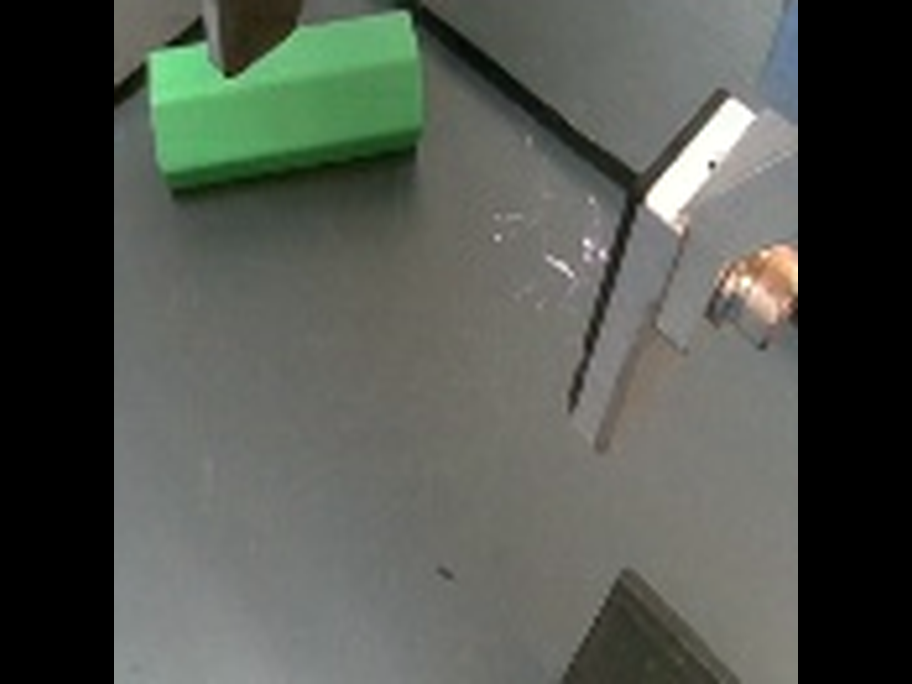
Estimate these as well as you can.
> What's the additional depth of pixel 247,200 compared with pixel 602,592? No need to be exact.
6 centimeters
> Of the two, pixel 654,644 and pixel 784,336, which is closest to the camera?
Pixel 654,644
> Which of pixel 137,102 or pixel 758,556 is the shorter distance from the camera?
Pixel 758,556
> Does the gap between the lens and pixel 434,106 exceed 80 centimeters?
No
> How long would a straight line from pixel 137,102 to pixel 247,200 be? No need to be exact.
7 centimeters
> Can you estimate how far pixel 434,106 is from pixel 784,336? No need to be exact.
15 centimeters
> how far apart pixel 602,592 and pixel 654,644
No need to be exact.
4 centimeters
